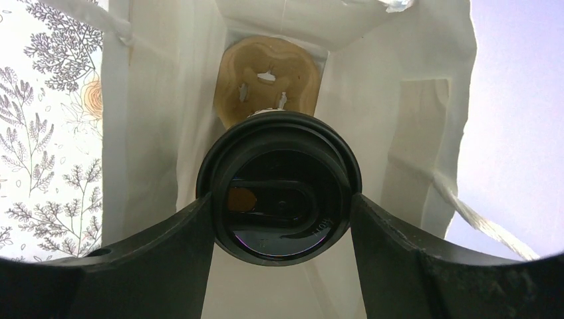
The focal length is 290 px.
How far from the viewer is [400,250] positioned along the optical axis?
8.0 cm

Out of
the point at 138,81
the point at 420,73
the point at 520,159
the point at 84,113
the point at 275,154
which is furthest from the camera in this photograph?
the point at 520,159

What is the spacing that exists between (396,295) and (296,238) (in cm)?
6.9

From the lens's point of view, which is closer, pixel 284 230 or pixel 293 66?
pixel 284 230

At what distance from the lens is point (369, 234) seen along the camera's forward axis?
108 millimetres

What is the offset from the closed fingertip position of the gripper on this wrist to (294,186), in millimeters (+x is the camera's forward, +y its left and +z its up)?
(-9, -6, 7)

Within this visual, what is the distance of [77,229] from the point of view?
28.6 centimetres

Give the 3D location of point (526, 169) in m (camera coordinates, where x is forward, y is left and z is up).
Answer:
(0.520, -0.442, -0.011)

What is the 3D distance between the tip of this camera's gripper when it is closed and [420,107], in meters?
0.106

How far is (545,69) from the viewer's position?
1.596 feet

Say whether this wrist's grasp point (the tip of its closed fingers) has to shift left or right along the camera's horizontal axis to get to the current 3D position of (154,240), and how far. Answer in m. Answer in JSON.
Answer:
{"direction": "left", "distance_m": 0.037}

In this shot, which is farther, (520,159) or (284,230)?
(520,159)

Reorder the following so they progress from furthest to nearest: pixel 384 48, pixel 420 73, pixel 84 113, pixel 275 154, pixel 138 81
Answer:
pixel 84 113 > pixel 384 48 > pixel 420 73 > pixel 275 154 > pixel 138 81

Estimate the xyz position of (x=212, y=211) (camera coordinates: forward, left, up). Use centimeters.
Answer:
(13.4, 3.4, -2.3)

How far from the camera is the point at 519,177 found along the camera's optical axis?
52.9 cm

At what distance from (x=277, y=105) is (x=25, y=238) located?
26.3 cm

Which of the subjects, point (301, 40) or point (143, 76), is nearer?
point (143, 76)

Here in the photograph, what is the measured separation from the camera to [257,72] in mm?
268

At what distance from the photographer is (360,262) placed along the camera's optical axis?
0.122 metres

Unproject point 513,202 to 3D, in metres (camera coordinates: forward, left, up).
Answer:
(0.540, -0.434, -0.075)

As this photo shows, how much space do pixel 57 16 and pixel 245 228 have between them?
25.0cm

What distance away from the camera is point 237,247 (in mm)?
143

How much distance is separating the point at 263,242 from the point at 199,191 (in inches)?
1.61

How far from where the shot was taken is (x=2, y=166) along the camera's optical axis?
9.47 inches

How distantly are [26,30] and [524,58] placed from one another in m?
0.696

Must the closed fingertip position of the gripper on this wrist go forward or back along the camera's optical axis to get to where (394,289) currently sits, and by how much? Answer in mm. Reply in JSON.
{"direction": "back", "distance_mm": 65}

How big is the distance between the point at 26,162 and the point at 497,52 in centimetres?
71.9
